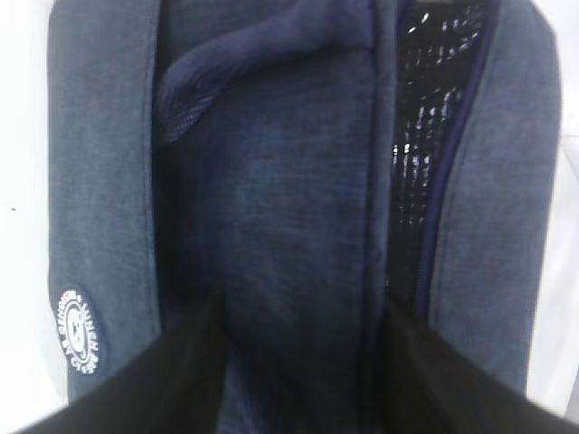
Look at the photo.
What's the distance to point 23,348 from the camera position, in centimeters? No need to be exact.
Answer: Roughly 23 cm.
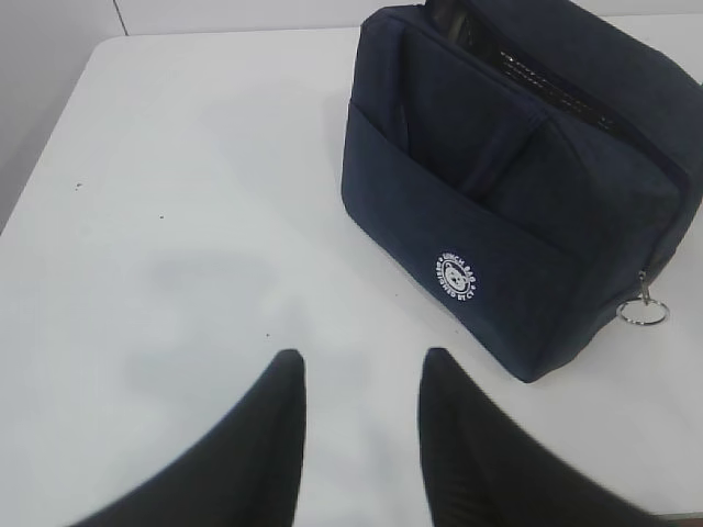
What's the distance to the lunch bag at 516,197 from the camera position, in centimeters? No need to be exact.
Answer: Roughly 31 cm.
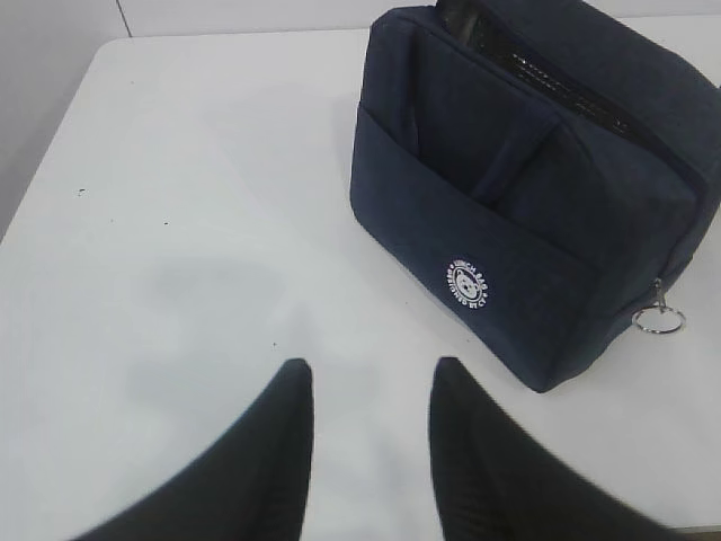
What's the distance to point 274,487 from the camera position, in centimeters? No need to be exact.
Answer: Roughly 8 cm.
